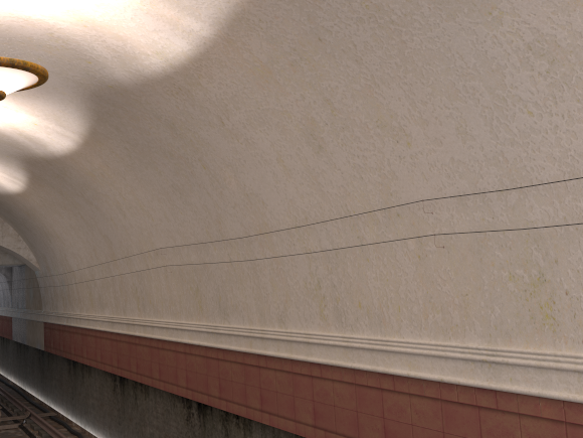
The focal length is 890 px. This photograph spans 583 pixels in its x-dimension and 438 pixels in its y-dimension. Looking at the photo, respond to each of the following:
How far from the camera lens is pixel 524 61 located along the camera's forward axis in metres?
4.56

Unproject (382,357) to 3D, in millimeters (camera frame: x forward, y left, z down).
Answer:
(6827, -678, 1036)

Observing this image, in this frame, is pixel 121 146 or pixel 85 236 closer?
pixel 121 146

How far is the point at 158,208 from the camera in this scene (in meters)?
10.8

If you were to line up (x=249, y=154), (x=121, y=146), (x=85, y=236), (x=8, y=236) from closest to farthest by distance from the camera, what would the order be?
(x=249, y=154) → (x=121, y=146) → (x=85, y=236) → (x=8, y=236)

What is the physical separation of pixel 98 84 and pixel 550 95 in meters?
5.24

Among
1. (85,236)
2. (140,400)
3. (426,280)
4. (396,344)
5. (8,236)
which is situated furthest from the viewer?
(8,236)

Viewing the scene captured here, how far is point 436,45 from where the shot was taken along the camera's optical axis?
16.3ft

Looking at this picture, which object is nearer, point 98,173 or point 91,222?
point 98,173

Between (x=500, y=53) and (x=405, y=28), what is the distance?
2.08ft

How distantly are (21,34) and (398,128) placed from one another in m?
3.77

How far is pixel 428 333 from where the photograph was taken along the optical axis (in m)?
6.26

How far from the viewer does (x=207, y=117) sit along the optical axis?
789cm

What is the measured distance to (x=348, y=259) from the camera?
280 inches

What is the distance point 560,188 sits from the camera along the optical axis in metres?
4.81

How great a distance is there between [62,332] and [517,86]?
51.5 feet

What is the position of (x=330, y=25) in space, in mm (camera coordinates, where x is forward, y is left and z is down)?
(5517, -242, -1204)

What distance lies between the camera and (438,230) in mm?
5906

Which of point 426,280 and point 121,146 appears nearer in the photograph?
point 426,280

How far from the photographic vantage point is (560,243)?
4.94 metres

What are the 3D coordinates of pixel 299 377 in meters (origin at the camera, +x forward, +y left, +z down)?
(8.21, -0.06, 1.43)

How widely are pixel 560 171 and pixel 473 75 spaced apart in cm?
69

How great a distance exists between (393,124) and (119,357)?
31.7 feet
